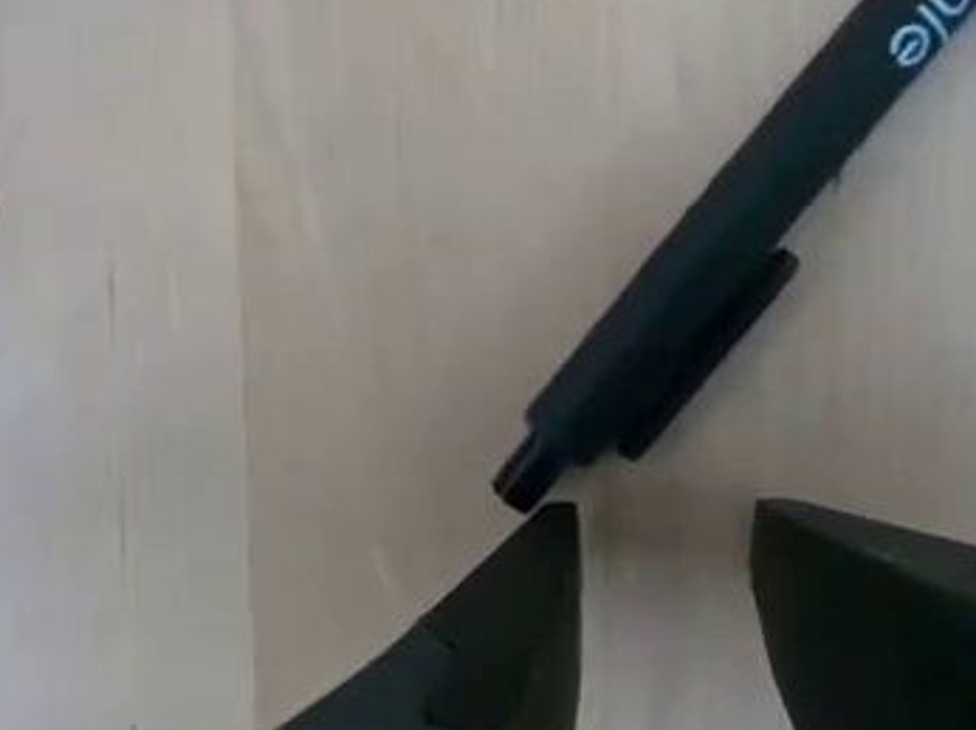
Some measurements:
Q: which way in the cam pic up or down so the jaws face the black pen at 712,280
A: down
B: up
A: B: up
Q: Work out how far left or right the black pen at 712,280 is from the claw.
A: right 0.002 meters
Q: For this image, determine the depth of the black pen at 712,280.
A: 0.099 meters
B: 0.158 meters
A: A: 0.099 meters
